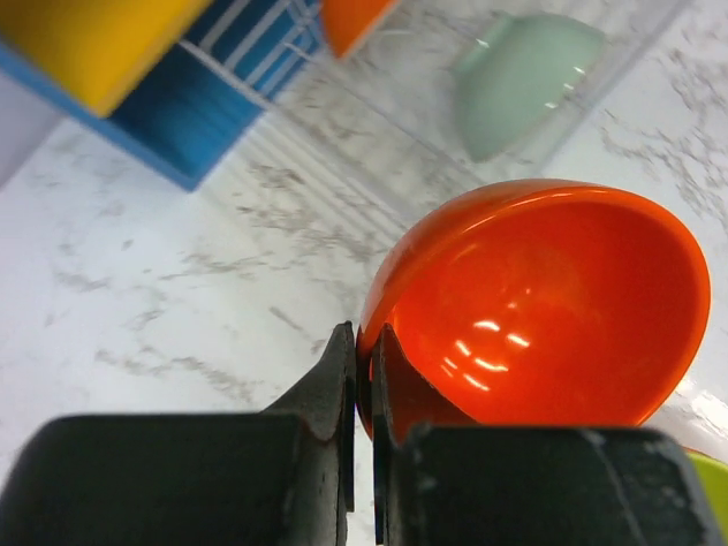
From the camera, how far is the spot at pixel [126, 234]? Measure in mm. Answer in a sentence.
The estimated depth of the spot at pixel [126, 234] from the camera is 462 millimetres.
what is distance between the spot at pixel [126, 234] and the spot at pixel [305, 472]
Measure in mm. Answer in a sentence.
The real-world distance between the spot at pixel [126, 234] and the spot at pixel [305, 472] is approximately 483 millimetres.
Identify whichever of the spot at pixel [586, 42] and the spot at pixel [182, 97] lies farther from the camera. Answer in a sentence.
Of the spot at pixel [586, 42] and the spot at pixel [182, 97], the more distant from the viewpoint is the spot at pixel [182, 97].
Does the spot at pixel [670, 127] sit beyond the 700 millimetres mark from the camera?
No.
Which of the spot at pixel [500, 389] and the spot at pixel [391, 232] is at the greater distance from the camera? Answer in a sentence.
Comparing the spot at pixel [391, 232] and the spot at pixel [500, 389], the more distant object is the spot at pixel [391, 232].
